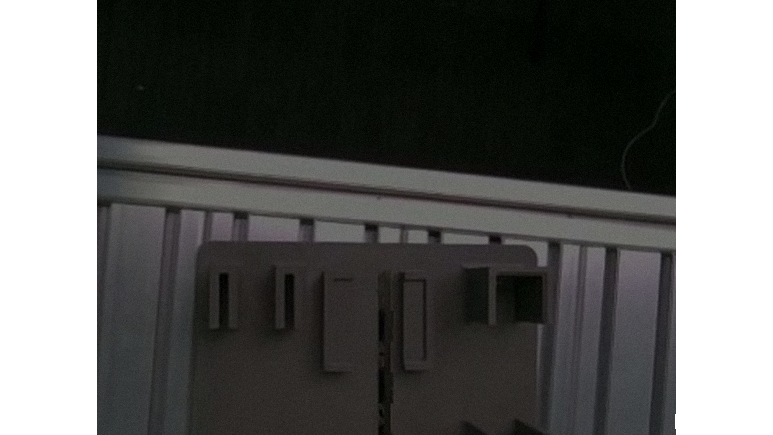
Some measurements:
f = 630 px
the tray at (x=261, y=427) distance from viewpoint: 0.35 meters
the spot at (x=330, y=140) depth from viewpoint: 1.21 meters
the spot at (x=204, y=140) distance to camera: 1.16 meters
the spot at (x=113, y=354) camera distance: 0.35 meters
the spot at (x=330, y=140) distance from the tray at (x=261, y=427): 0.90 meters
